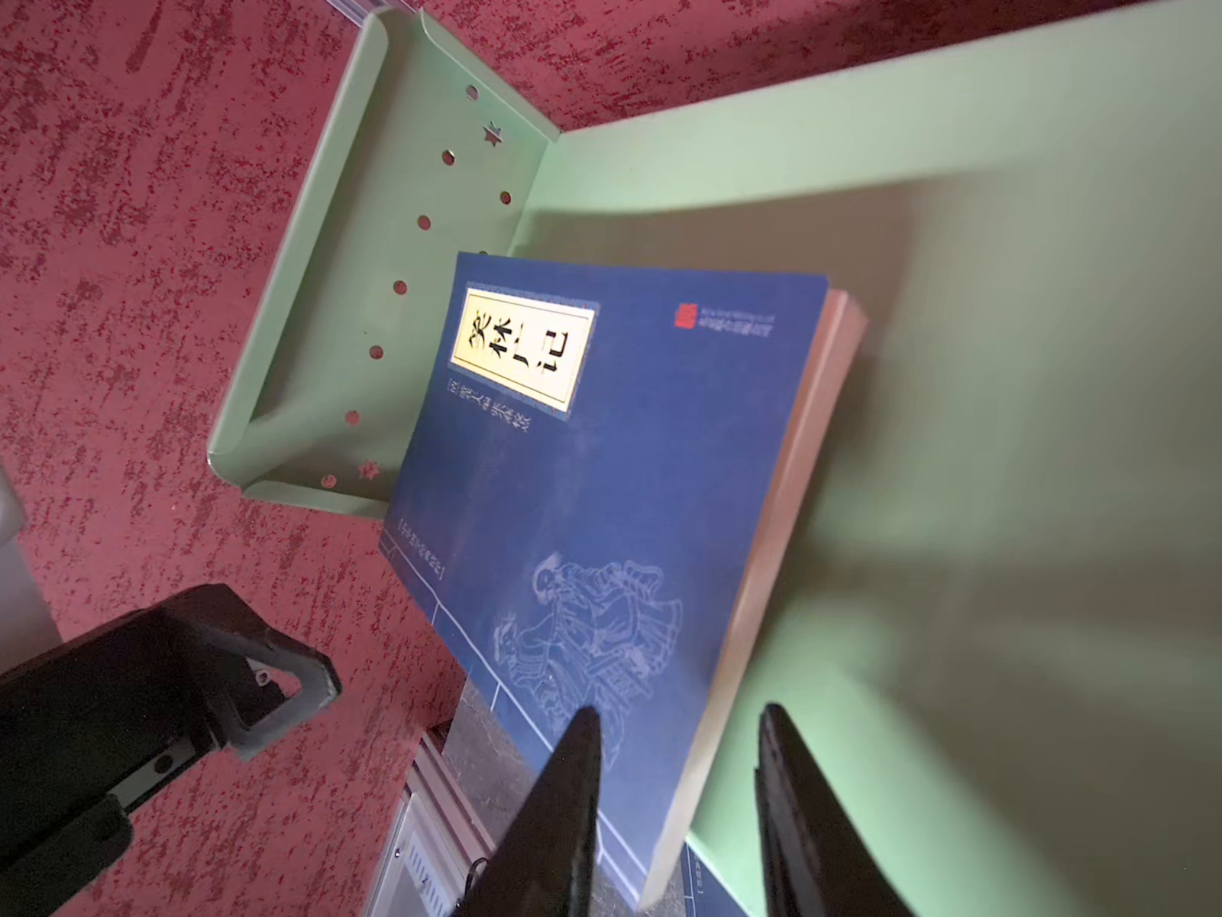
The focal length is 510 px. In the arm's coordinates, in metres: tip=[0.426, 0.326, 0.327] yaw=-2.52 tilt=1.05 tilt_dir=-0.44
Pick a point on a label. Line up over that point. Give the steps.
Label: at (523, 338)
Where the gripper would land: (731, 735)
Gap right in the image ≈ -0.072 m
Gap up in the image ≈ 0.114 m
Image right, in the arm's axes = (cos(yaw), sin(yaw)) = (cos(-2.52), sin(-2.52)) = (-0.813, -0.582)
Image up, in the arm's axes = (-sin(yaw), cos(yaw)) = (0.582, -0.813)
Move = gap right * image right + gap up * image up = -0.072 * (-0.813, -0.582) + 0.114 * (0.582, -0.813) = (0.125, -0.051) m
New position = tip + move = (0.426, 0.326) + (0.125, -0.051) = (0.551, 0.275) m
Distance to move = sqrt(0.125^2 + (-0.051)^2) = 0.135 m
Lined up before moving (within 0.02 m)? 0.135 >= 0.02, so no
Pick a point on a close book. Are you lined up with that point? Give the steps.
Close book: at (630, 399)
Where the gripper would land: (731, 735)
Gap right in the image ≈ -0.020 m
Gap up in the image ≈ 0.076 m
Image right, in the arm's axes = (cos(yaw), sin(yaw)) = (cos(-2.52), sin(-2.52)) = (-0.813, -0.582)
Image up, in the arm's axes = (-sin(yaw), cos(yaw)) = (0.582, -0.813)
Move = gap right * image right + gap up * image up = -0.020 * (-0.813, -0.582) + 0.076 * (0.582, -0.813) = (0.060, -0.050) m
New position = tip + move = (0.426, 0.326) + (0.060, -0.050) = (0.486, 0.276) m
Distance to move = sqrt(0.060^2 + (-0.050)^2) = 0.078 m
Lined up (within 0.02 m)? 0.078 >= 0.02, so no
